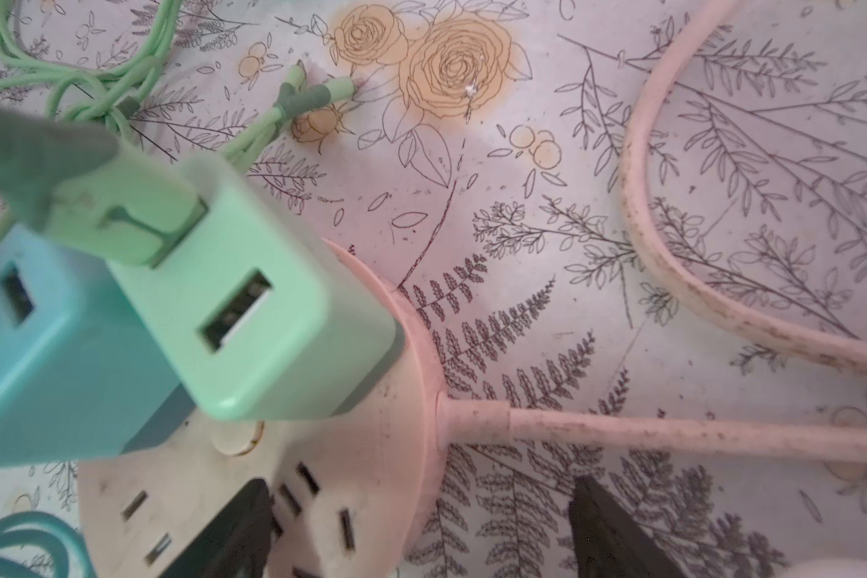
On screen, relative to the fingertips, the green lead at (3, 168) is higher.
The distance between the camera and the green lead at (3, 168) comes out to 5.0 cm.
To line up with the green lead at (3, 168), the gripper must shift left.
